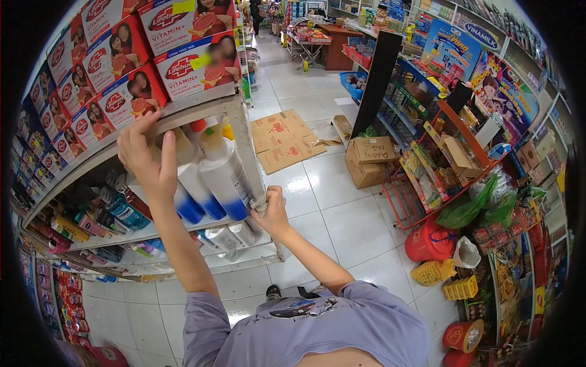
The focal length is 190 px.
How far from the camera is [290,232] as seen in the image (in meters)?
0.392

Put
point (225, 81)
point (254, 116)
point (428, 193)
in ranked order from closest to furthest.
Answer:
point (225, 81), point (428, 193), point (254, 116)

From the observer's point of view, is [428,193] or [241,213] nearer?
[241,213]

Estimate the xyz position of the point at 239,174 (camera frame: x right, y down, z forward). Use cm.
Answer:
(-9.7, -2.0, 31.5)

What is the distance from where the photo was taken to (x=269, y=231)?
1.216 ft

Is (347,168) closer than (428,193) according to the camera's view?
No

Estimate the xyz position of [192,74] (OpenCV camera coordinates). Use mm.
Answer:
(-109, -119, 149)

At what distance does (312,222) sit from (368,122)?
37.06 inches

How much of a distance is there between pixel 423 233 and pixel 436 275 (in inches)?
13.87

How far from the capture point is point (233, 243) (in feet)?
2.043

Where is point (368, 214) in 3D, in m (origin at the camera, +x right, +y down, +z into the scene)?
(0.583, 0.225, 1.423)

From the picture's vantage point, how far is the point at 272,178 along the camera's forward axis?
1.554 m

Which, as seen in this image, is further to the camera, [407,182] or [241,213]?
[407,182]

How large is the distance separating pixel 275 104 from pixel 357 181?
4.418 ft

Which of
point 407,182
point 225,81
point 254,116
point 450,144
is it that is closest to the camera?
point 225,81

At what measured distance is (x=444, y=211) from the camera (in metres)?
0.912

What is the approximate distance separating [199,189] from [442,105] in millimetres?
1144

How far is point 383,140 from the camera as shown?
4.371 ft

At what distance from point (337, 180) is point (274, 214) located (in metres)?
1.289

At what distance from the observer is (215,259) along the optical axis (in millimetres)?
833

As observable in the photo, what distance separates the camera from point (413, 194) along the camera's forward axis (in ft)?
4.731

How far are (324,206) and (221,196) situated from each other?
118.9cm

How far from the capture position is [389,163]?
4.460ft
